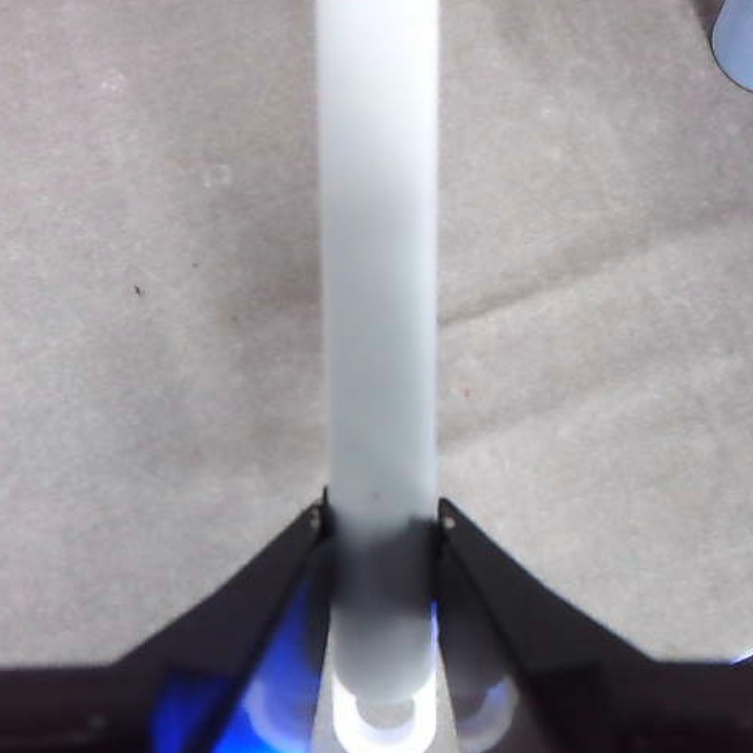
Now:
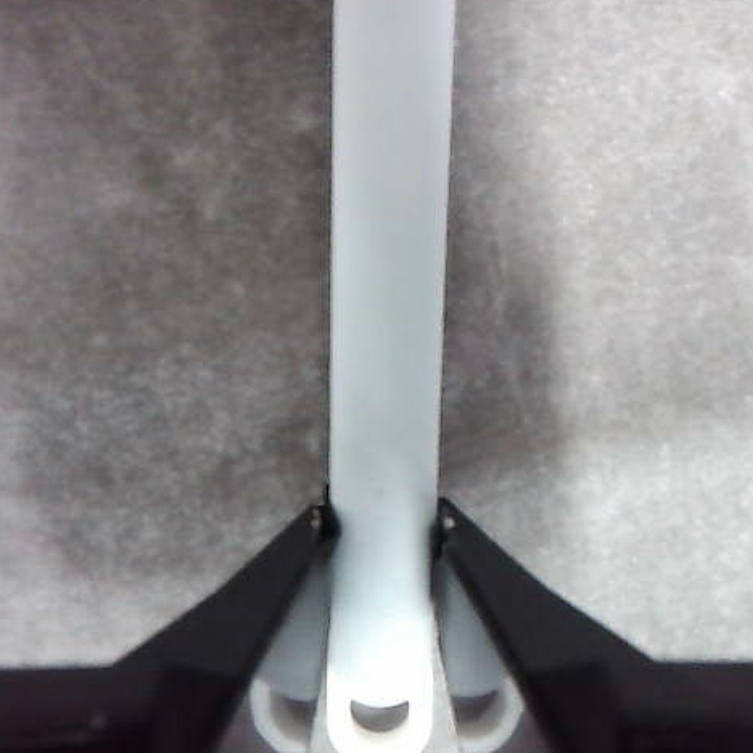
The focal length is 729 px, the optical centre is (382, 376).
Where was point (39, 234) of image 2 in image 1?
[313, 263]
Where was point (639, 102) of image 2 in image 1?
[523, 169]
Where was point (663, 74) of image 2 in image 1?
[530, 157]
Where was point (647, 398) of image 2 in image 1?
[559, 276]
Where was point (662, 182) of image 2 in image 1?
[541, 195]
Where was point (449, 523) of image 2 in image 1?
on the gripper
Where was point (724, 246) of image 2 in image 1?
[575, 212]
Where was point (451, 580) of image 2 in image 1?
on the gripper
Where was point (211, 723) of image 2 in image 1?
on the gripper
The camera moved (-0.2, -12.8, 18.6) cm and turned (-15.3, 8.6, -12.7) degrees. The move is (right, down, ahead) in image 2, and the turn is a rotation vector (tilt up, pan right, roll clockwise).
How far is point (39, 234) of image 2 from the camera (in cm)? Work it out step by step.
Match in image 1: (313, 263)
Lens distortion: small
With the camera's turn undone = (313, 263) rotated by (15.3, -8.6, 12.7) degrees = (243, 18)
Parallax in y = 18 - 234 = -216 px
Pixels from centre = 18 - 376 = -358 px
Depth = (focal length · move down - pixels from centre · move ahead) / parallax = (729 · (-12.8) - (-358) · 18.6) / (-216) = (-9331.2 - (-6658.8)) / (-216) = -2672.4 / (-216) = 12.4 cm
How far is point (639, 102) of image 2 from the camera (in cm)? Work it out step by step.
Match in image 1: (523, 169)
Lens distortion: small
With the camera's turn undone = (523, 169) rotated by (15.3, -8.6, 12.7) degrees = (490, -26)
Parallax in x = 490 - 639 = -149 px
Pixels from centre = 490 - 382 = 108 px
Depth = (focal length · move right - pixels from centre · move ahead) / parallax = (729 · (-0.2) - 108 · 18.6) / (-149) = (-145.8 - 2008.8) / (-149) = -2154.6 / (-149) = 14.5 cm
